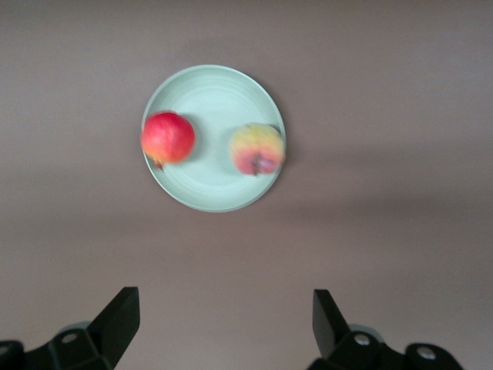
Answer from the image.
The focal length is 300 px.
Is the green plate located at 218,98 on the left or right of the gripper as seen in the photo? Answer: left
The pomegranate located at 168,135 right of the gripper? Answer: no
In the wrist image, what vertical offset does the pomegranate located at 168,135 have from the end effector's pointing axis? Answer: up by 101 millimeters
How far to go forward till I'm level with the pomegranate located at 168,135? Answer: 276 millimeters
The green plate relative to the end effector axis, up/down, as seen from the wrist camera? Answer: up by 161 millimeters
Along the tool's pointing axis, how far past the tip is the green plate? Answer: 323 millimeters
